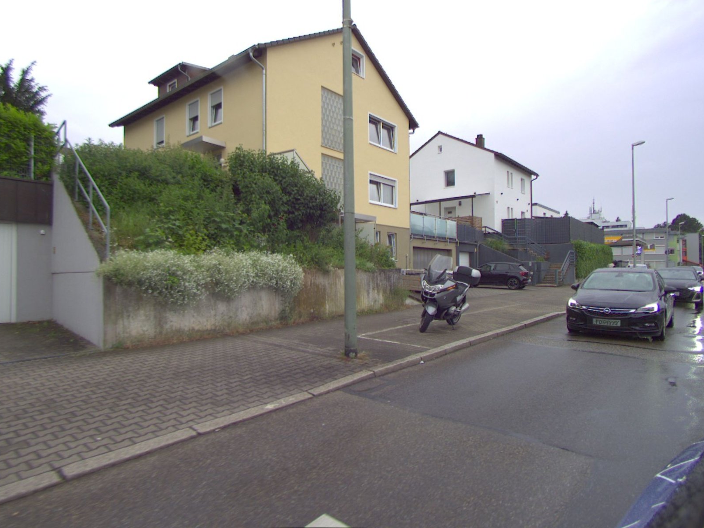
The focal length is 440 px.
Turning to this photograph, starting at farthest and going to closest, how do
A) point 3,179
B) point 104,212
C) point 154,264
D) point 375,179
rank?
point 375,179, point 3,179, point 104,212, point 154,264

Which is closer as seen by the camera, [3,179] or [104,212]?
[104,212]

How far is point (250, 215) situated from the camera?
391 inches

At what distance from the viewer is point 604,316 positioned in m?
9.33

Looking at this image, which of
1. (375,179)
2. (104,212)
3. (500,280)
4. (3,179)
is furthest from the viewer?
(500,280)

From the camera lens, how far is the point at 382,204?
21613 millimetres

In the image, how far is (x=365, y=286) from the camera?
12.3m

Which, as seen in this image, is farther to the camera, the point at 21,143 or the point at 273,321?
the point at 21,143

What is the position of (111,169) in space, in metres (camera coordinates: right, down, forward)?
(-5.07, -1.93, 8.86)

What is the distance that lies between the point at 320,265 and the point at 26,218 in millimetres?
7051

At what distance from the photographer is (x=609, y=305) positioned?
930 cm

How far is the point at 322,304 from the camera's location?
10.8 metres

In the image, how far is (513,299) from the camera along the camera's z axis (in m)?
17.3

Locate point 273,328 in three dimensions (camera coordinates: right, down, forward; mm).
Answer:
(-1623, 1275, 8888)

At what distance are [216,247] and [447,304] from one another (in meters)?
4.89

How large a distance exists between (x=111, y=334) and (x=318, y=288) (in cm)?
500

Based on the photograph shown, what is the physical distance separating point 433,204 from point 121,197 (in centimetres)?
3025

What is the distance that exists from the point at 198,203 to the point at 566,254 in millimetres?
29991

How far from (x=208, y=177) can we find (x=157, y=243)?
3536 millimetres

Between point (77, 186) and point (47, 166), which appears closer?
point (77, 186)

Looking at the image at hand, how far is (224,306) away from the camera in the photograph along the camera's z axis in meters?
8.50

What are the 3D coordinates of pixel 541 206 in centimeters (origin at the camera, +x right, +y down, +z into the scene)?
(2261, -660, 5406)

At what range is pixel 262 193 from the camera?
34.9 ft
